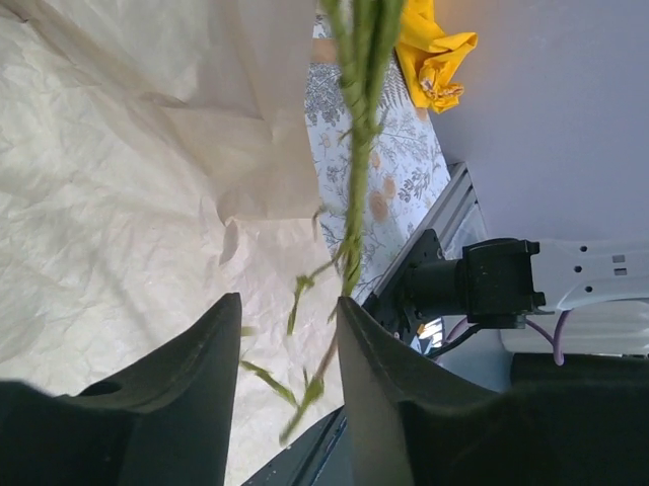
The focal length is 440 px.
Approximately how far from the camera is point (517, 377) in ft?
2.492

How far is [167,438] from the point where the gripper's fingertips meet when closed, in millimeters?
91

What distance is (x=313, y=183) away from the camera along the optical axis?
0.270 m

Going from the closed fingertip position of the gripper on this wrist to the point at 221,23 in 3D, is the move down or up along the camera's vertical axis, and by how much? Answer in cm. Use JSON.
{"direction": "up", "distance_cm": 13.2}

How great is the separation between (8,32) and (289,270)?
0.224m

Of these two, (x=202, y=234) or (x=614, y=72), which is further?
(x=614, y=72)

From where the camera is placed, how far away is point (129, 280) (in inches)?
9.92

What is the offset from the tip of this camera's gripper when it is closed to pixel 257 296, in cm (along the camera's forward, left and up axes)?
(17.6, 4.0, -2.0)

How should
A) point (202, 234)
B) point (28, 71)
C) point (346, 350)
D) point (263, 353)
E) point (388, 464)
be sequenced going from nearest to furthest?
point (388, 464), point (346, 350), point (28, 71), point (202, 234), point (263, 353)

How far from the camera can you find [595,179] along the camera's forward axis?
2.220 feet

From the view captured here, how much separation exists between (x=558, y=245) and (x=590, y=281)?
4.0 cm

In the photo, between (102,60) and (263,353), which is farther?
(263,353)

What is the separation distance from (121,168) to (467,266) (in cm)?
33.5

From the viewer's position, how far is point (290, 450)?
1.107 ft

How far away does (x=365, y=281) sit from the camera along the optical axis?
1.496 feet

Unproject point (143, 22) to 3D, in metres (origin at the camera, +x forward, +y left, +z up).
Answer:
(0.209, 0.090, 0.109)

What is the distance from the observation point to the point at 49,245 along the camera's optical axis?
0.722ft

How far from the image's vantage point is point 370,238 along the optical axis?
477mm

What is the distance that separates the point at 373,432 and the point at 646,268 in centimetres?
36.7

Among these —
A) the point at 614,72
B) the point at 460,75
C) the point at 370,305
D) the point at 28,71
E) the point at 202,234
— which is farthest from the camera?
the point at 460,75

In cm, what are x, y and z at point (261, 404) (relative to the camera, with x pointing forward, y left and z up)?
(31.1, 4.6, -11.7)

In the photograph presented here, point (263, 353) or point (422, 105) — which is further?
point (422, 105)

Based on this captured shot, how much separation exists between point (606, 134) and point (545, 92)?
4.08 inches

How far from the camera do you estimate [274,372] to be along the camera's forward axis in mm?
324

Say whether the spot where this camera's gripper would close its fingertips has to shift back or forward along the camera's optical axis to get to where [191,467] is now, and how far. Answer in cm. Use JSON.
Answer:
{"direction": "back", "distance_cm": 7.7}

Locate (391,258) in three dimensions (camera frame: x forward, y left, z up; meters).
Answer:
(0.507, -0.076, -0.018)

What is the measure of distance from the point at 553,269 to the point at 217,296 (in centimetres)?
29.0
